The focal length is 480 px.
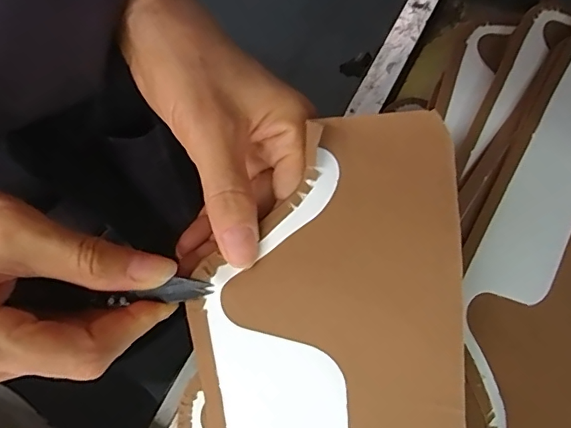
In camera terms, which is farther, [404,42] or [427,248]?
[404,42]

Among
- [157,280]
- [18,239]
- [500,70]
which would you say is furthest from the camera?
[500,70]

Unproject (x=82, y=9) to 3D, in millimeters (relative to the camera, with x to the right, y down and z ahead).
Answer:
(-80, -82, 212)

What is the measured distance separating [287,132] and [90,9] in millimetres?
93

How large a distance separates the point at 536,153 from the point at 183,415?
0.28m

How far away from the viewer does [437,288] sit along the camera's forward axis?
204 mm

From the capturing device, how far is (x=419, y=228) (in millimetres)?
204

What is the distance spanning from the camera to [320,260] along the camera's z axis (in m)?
0.21

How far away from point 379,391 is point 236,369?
0.07 m

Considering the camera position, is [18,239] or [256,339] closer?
[18,239]

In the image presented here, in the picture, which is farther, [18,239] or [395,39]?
[395,39]

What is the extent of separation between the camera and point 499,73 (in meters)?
0.33

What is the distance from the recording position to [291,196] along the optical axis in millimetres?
217

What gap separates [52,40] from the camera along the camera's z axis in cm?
20.8

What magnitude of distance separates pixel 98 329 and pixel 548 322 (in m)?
0.25

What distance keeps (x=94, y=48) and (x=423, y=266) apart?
0.17 m

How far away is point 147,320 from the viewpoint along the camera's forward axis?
0.678 ft

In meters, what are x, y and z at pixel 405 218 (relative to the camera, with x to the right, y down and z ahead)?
(0.053, 0.002, 0.206)

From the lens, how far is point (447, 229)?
0.20 meters

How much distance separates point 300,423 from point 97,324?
107 mm

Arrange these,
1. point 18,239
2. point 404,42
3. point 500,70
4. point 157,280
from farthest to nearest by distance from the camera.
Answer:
1. point 404,42
2. point 500,70
3. point 157,280
4. point 18,239

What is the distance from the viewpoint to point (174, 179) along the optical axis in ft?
1.35

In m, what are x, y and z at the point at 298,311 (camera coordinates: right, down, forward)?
(0.007, 0.045, 0.219)
